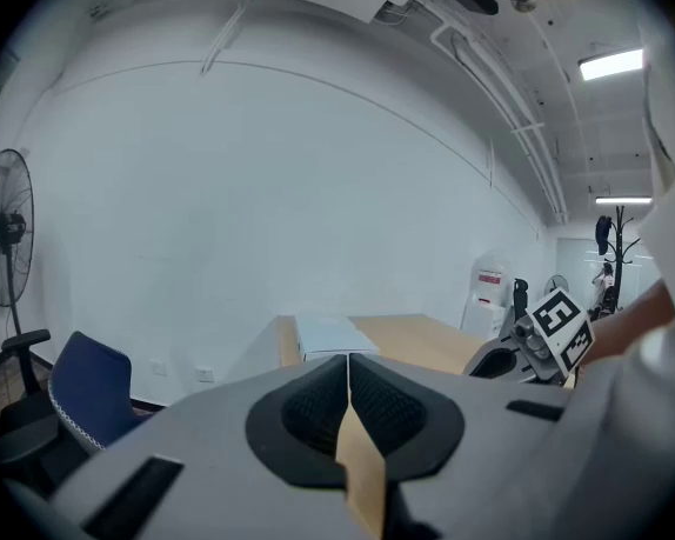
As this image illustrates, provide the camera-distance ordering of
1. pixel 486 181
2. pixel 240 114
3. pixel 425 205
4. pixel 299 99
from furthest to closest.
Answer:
1. pixel 486 181
2. pixel 425 205
3. pixel 299 99
4. pixel 240 114

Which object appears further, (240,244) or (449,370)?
(240,244)

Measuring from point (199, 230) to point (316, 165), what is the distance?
0.647 m

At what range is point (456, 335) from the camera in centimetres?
80.1

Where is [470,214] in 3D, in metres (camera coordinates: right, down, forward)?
(1.171, -0.477, 1.288)

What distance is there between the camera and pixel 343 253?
3.056ft

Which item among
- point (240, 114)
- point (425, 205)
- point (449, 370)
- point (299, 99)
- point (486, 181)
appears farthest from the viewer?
point (486, 181)

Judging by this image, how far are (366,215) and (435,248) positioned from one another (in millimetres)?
607

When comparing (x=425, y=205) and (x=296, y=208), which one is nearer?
(x=296, y=208)

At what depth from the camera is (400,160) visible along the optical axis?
978mm

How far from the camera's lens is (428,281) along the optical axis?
1.179m

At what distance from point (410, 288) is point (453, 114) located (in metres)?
1.666

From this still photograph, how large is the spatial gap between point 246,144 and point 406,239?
3.402 feet

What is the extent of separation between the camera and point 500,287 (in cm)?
117.8

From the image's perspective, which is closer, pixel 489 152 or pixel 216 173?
pixel 216 173

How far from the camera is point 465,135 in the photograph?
119.0 centimetres

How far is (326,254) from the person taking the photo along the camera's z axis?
0.899 m

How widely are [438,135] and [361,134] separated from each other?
73.6 cm

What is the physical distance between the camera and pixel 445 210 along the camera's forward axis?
1.161 meters

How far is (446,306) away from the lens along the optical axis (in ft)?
4.253

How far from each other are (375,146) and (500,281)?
1441mm

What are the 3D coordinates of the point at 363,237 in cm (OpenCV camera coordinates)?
(14.6, -18.2, 95.7)

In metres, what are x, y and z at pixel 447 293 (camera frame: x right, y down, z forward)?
(0.878, 0.196, 1.279)
